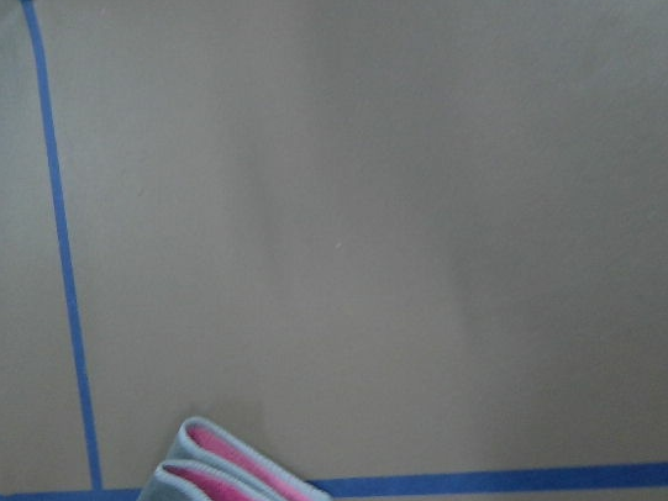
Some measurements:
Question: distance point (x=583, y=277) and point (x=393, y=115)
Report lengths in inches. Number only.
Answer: 4.8

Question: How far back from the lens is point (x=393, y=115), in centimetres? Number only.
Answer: 30.0

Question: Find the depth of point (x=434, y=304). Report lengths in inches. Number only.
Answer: 11.3

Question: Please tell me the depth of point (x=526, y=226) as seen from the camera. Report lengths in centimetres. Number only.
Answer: 27.0

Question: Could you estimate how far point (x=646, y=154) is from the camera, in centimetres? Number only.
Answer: 25.1

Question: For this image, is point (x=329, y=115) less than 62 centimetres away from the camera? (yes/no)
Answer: Yes

